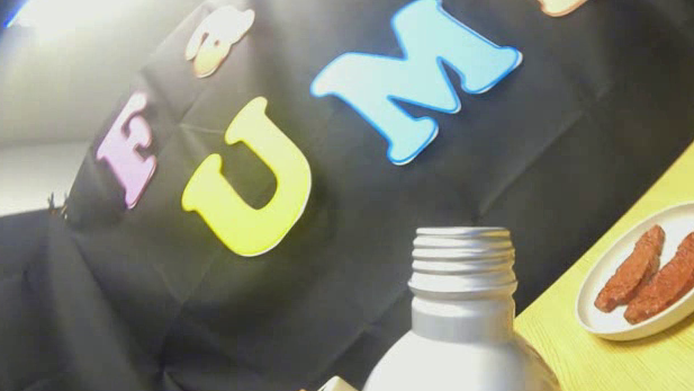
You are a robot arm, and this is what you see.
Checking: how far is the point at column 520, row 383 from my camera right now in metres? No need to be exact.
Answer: About 0.07 metres from the camera.
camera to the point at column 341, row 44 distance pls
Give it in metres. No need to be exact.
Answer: Depth: 0.69 metres.
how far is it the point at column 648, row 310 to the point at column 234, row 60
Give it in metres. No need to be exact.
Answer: 0.91 metres or so.
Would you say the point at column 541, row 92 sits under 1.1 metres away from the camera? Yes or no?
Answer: Yes
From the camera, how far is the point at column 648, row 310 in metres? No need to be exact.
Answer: Approximately 0.22 metres.
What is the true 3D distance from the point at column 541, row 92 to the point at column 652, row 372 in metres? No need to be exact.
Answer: 0.55 metres or so.
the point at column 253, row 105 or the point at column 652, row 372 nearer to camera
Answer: The point at column 652, row 372 is in front.
